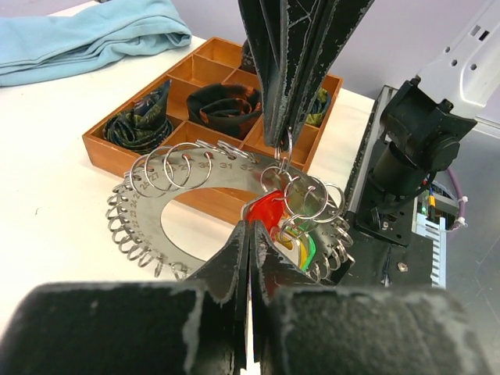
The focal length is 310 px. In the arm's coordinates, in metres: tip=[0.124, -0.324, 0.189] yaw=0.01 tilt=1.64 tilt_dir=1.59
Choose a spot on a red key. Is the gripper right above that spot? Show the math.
Red key: pixel (264, 214)
Where the gripper would land: (227, 341)
Error right in the picture ~ 0.007 m
Error up in the picture ~ 0.007 m
Picture right, in the arm's axes = (cos(yaw), sin(yaw)) = (cos(0.01), sin(0.01)) = (1.000, 0.010)
Picture up, in the arm's axes = (-sin(yaw), cos(yaw)) = (-0.010, 1.000)
Move = error right * picture right + error up * picture up = 0.007 * (1.000, 0.010) + 0.007 * (-0.010, 1.000) = (0.007, 0.007) m
Goal = tip + move = (0.124, -0.324) + (0.007, 0.007) = (0.131, -0.317) m
Length of the move = sqrt(0.007**2 + 0.007**2) = 0.010 m
Lined up (within 0.02 m)? 0.010 < 0.02, so yes
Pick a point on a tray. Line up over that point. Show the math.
Tray: pixel (214, 62)
Where the gripper would land: (227, 341)
Error right in the picture ~ -0.047 m
Error up in the picture ~ 0.419 m
Picture right, in the arm's axes = (cos(yaw), sin(yaw)) = (cos(0.01), sin(0.01)) = (1.000, 0.010)
Picture up, in the arm's axes = (-sin(yaw), cos(yaw)) = (-0.010, 1.000)
Move = error right * picture right + error up * picture up = -0.047 * (1.000, 0.010) + 0.419 * (-0.010, 1.000) = (-0.051, 0.419) m
Goal = tip + move = (0.124, -0.324) + (-0.051, 0.419) = (0.073, 0.095) m
Length of the move = sqrt((-0.051)**2 + 0.419**2) = 0.422 m
Lined up already (within 0.02 m)? 0.422 >= 0.02, so no
